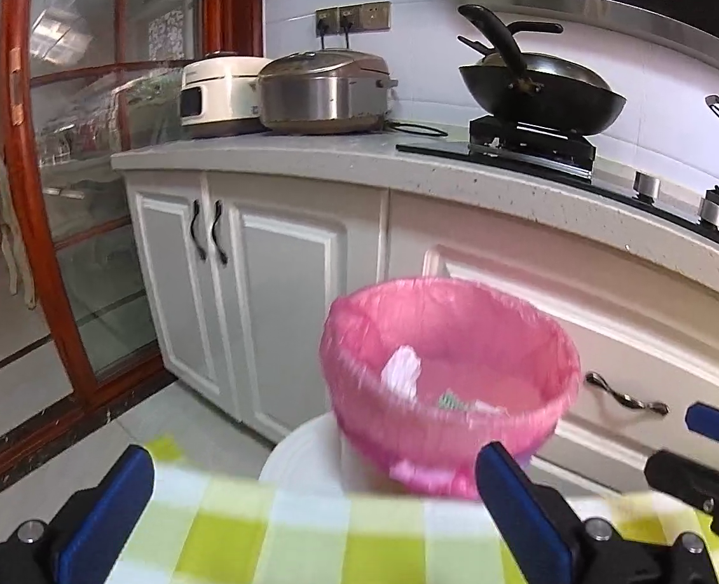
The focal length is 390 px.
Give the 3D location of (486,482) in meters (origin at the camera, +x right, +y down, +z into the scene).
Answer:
(0.038, 0.054, 0.100)

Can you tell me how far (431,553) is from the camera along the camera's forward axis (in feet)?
0.73

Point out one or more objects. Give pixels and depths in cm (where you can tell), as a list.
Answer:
- drawer handle (625,397): 38.5 cm
- green-and-white checked table (316,581): 20.1 cm
- wok (539,89): 47.9 cm
- glass sliding door (88,175)
- pink liner (450,359): 48.9 cm

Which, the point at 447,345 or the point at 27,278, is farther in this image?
the point at 27,278

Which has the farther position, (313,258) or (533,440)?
(313,258)

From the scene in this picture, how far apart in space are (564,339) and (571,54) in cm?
79.1

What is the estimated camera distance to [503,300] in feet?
1.42

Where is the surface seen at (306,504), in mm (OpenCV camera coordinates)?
(-36, 156, 257)

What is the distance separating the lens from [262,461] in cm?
97.0

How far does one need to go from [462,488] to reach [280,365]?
0.57 metres

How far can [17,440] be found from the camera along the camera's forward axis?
2.884 feet

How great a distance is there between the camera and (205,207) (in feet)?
2.35

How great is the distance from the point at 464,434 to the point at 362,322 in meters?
0.16

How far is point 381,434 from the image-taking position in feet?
0.95

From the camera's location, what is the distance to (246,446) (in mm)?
1011

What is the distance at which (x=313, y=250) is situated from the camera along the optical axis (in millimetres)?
616

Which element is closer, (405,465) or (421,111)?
(405,465)

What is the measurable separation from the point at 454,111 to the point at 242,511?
1010 mm
